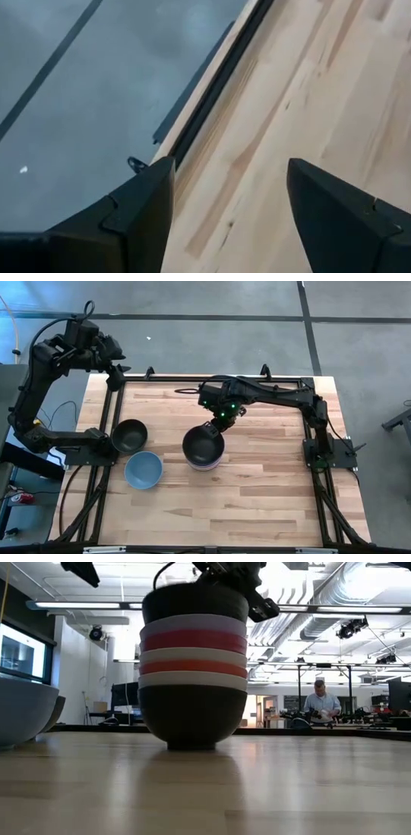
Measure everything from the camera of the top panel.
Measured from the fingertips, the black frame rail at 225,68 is 43.9 cm away.
